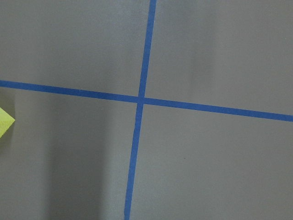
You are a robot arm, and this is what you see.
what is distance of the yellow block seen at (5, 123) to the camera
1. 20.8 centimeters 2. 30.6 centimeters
2.

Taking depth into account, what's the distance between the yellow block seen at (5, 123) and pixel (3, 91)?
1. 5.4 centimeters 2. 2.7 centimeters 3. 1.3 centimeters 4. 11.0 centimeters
1.

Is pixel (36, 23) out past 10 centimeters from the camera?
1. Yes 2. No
1.

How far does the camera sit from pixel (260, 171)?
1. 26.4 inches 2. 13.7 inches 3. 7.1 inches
2.

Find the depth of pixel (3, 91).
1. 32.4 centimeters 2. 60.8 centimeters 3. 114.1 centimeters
1.

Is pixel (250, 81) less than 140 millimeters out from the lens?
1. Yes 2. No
2.

